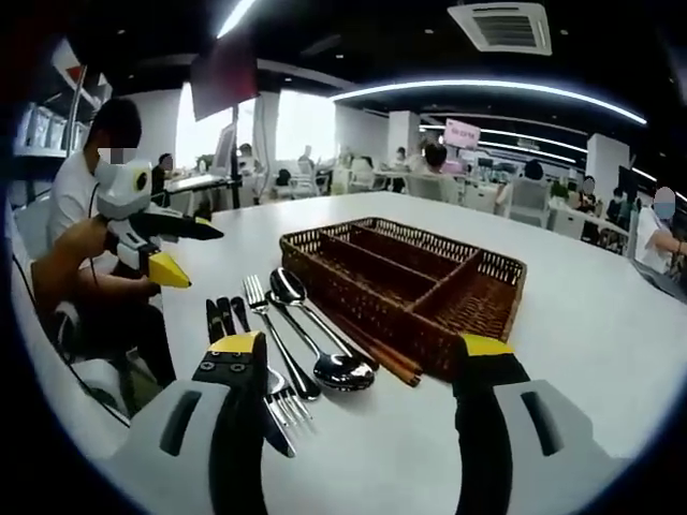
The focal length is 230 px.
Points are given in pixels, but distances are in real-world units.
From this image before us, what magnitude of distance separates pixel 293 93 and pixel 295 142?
110.5cm

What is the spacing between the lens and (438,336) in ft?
0.583

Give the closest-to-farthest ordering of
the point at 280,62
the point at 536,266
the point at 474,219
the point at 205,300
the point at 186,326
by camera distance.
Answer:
the point at 186,326 → the point at 205,300 → the point at 536,266 → the point at 474,219 → the point at 280,62

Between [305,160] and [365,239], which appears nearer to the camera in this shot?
[365,239]

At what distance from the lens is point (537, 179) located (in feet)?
5.340

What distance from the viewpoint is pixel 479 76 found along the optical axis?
250.9 centimetres

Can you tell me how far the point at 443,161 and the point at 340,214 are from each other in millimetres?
1447

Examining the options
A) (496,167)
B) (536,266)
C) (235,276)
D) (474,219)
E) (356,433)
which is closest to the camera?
(356,433)

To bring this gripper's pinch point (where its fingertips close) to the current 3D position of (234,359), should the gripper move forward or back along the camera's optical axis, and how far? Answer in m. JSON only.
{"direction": "back", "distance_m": 0.051}

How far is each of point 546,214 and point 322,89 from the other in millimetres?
4814

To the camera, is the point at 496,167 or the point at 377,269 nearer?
the point at 377,269

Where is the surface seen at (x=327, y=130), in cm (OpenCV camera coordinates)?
(-55.7, -246.6, 468.6)

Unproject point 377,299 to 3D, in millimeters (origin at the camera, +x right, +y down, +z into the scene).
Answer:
(25, 61, 226)

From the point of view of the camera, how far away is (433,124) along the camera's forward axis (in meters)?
5.000

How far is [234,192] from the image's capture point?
949 millimetres

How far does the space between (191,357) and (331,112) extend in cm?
539.7

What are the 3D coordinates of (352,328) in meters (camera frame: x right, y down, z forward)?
(0.000, 0.101, 0.245)

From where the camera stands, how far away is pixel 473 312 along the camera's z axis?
0.268 meters

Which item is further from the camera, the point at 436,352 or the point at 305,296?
the point at 305,296

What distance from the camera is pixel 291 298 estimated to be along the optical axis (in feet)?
0.932

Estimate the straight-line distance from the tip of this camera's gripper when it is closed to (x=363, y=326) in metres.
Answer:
0.123

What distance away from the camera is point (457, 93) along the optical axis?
11.541 feet

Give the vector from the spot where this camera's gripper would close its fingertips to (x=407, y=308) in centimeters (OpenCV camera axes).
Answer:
(4.1, 1.0, 7.9)

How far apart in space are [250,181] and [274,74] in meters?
3.151

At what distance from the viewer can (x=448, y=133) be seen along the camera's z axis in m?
2.467

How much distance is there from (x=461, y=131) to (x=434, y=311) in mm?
2959

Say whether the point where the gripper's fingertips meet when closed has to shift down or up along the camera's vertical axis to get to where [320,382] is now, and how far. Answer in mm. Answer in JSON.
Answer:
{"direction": "down", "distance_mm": 72}
